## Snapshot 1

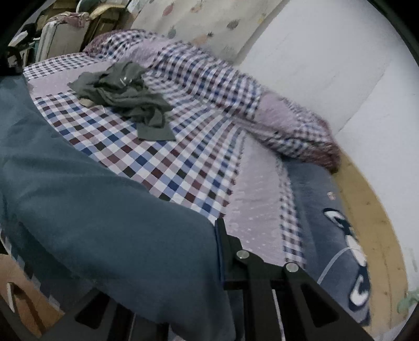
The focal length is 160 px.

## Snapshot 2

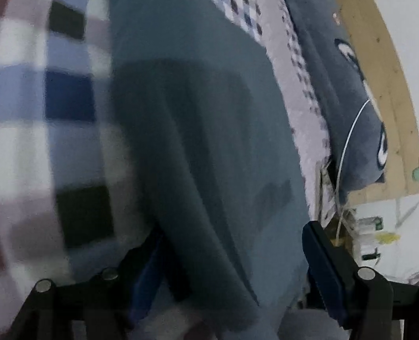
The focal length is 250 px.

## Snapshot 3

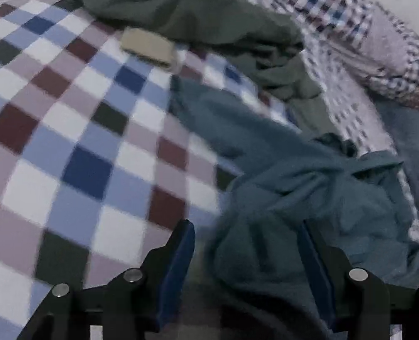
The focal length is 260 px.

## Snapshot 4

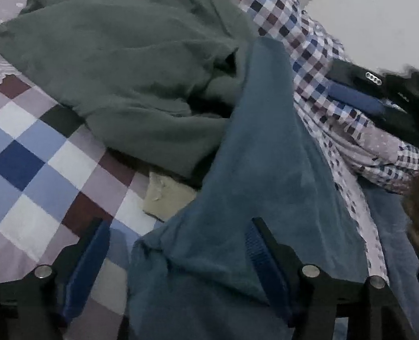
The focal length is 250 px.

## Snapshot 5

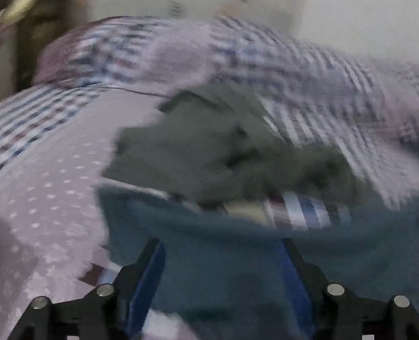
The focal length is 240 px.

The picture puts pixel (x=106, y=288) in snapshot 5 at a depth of 71mm.
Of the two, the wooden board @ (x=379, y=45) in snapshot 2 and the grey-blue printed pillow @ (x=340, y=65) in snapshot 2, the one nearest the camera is the grey-blue printed pillow.
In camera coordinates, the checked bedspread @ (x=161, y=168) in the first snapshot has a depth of 364mm.
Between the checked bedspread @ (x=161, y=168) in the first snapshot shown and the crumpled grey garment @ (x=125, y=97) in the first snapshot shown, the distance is 256mm.
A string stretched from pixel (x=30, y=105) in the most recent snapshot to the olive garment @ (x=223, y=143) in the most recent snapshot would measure 565mm.
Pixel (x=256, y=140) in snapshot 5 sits 331mm from the camera.
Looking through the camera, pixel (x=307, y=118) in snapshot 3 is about 337mm away.
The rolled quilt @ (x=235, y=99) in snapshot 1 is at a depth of 749mm.
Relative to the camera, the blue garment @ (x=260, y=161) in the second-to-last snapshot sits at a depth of 165mm.
